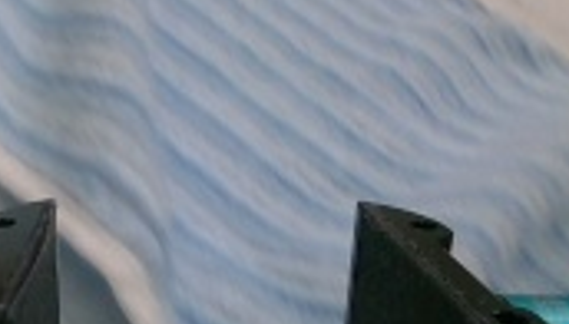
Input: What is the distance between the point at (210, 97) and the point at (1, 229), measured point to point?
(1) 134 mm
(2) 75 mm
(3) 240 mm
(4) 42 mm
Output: (1)
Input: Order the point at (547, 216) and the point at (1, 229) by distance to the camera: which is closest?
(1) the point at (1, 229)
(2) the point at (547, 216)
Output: (1)
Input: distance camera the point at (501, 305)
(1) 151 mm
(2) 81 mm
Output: (2)
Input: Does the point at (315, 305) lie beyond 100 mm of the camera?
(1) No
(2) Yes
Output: (2)
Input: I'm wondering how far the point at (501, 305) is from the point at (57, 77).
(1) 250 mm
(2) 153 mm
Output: (2)
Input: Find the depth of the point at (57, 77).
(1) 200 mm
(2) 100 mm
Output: (1)
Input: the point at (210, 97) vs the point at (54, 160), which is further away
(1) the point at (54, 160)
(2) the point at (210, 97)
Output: (2)
